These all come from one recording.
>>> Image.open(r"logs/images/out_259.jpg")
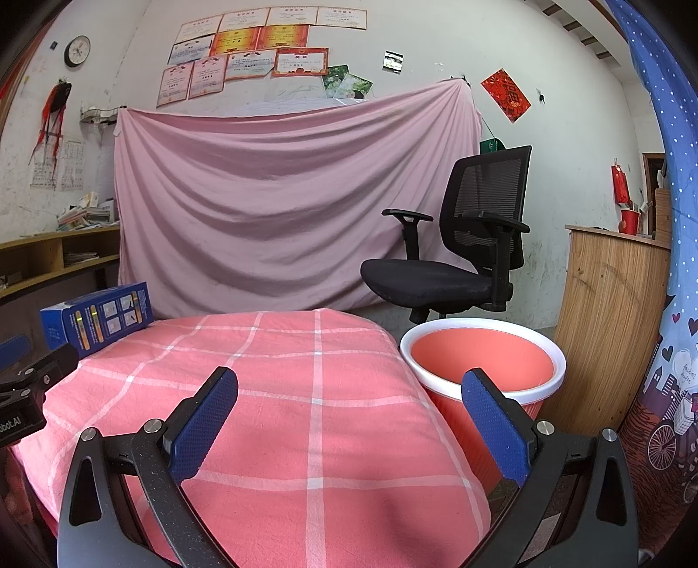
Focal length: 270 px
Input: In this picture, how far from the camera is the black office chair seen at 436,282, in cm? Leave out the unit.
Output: 70.9
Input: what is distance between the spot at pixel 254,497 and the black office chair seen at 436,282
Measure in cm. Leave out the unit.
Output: 68.2
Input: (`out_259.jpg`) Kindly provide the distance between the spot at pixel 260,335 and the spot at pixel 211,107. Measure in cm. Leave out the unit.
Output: 127.0
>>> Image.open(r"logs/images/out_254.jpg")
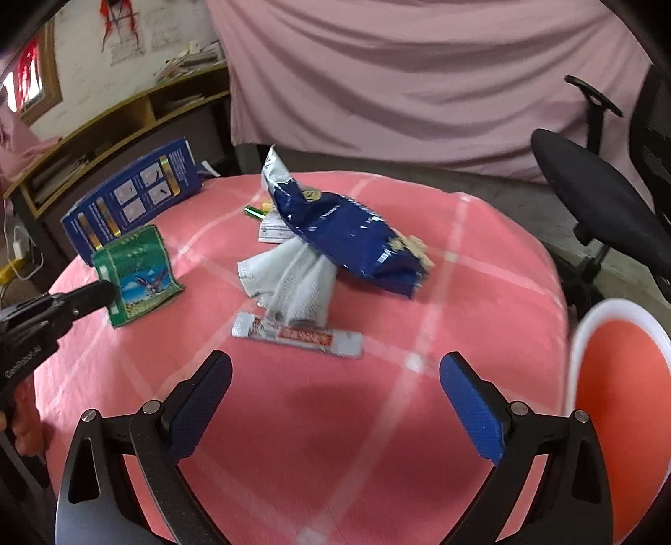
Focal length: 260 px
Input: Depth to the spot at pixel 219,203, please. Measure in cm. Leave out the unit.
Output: 26.7
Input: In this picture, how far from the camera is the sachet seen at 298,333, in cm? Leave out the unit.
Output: 14.1
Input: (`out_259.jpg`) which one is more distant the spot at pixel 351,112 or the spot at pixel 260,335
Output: spot at pixel 351,112
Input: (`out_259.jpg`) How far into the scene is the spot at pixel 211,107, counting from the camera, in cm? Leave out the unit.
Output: 98.1
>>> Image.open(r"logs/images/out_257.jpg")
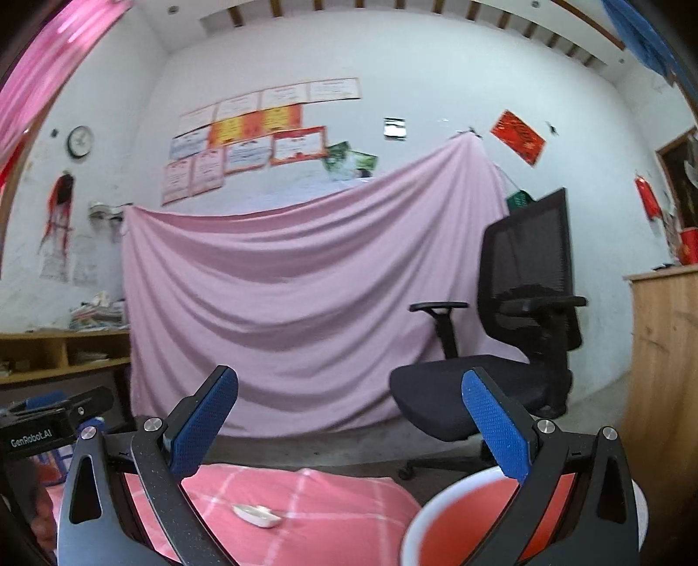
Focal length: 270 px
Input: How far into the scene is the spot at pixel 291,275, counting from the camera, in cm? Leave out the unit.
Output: 107.8
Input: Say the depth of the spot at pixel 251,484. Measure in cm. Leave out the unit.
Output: 28.4
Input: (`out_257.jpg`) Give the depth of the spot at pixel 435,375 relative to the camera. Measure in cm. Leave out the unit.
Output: 71.0
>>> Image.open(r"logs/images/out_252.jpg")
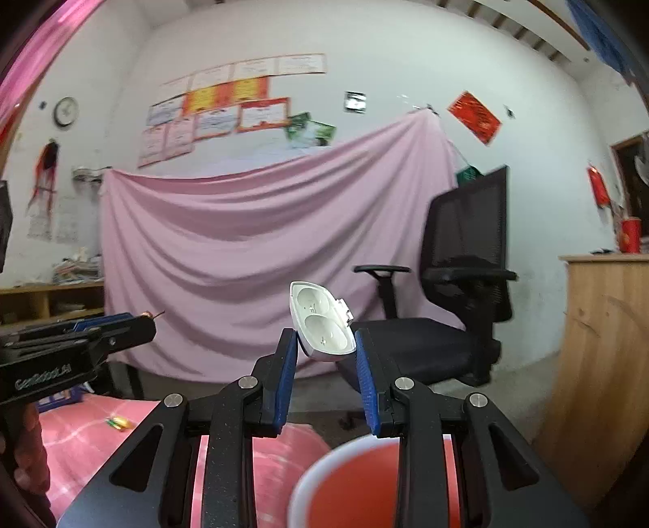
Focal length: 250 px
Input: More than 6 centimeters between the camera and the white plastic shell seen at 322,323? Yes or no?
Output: Yes
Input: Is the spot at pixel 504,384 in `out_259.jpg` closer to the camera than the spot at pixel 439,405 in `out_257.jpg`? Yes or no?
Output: Yes
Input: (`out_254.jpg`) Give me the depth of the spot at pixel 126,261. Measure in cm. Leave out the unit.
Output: 14.5
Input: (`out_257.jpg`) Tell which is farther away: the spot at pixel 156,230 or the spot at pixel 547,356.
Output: spot at pixel 156,230
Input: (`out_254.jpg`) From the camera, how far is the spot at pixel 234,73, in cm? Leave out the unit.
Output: 76.5
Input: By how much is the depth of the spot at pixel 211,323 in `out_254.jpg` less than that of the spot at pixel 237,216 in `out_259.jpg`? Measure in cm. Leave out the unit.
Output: 91.7
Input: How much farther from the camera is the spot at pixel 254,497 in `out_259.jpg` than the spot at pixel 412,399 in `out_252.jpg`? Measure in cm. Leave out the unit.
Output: 4.6
